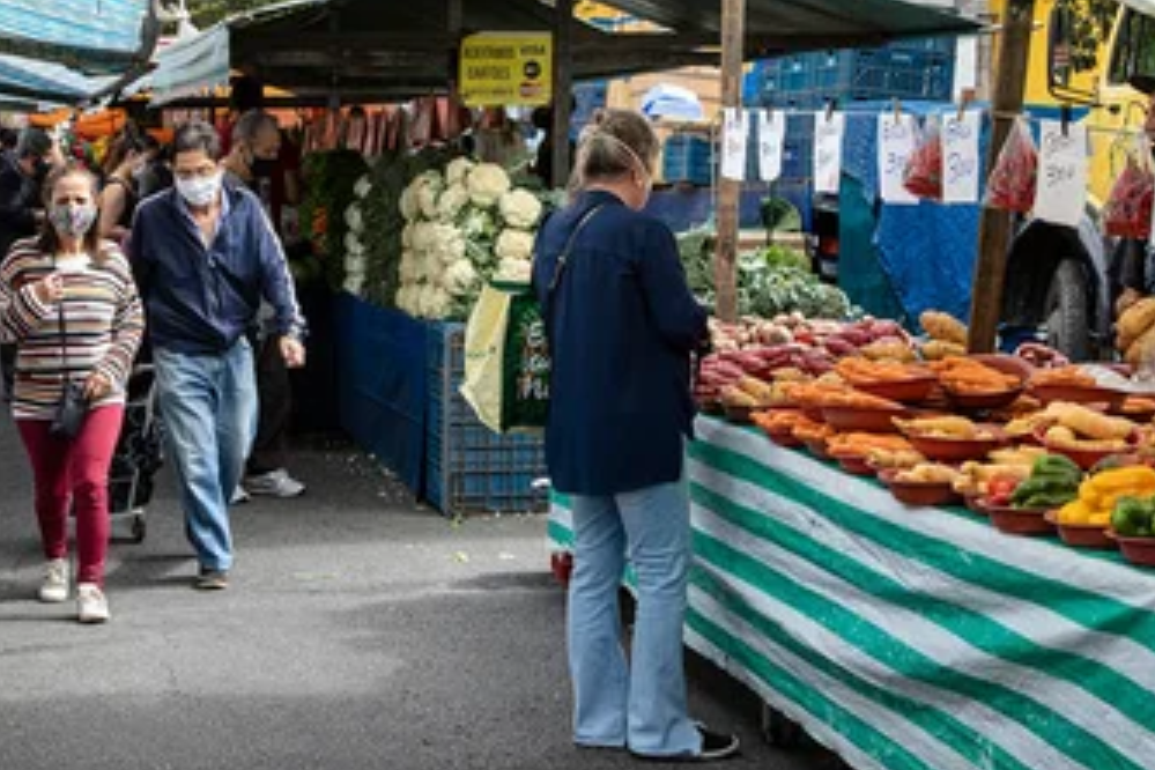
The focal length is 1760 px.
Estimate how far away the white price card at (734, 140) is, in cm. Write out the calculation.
Opposite edges: (736, 107), (731, 180)
Real size: about 36.0 cm
Apparent size = sqrt((736 - 731)^2 + (180 - 107)^2) = 73 px
Depth = focal length * real size / apparent size = 1760 * 36.0 / 73 = 867.9 cm
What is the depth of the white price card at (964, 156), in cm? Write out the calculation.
Opposite edges: (962, 110), (962, 203)
Real size: about 39.3 cm
Apparent size = 203 - 110 = 93 px
Depth = focal length * real size / apparent size = 1760 * 39.3 / 93 = 743.7 cm
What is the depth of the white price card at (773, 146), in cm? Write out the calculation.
Opposite edges: (771, 109), (770, 182)
Real size: about 39.5 cm
Apparent size = sqrt((771 - 770)^2 + (182 - 109)^2) = 73 px
Depth = focal length * real size / apparent size = 1760 * 39.5 / 73 = 952.3 cm
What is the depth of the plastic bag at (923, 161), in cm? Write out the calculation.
Opposite edges: (929, 123), (929, 200)
Real size: about 34.0 cm
Apparent size = 200 - 123 = 77 px
Depth = focal length * real size / apparent size = 1760 * 34.0 / 77 = 777.1 cm
